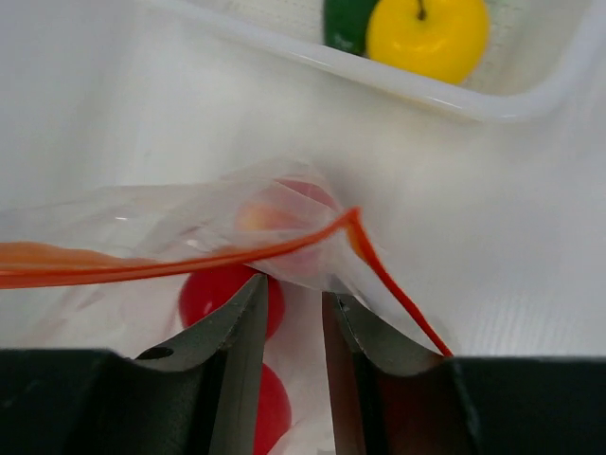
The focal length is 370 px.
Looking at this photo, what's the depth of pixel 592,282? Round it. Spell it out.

twenty-five centimetres

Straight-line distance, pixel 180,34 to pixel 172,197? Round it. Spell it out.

eighteen centimetres

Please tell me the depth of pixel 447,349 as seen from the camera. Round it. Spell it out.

twenty-seven centimetres

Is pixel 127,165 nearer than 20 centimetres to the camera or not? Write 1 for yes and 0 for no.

0

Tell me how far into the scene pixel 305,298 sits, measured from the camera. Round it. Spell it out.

thirty centimetres

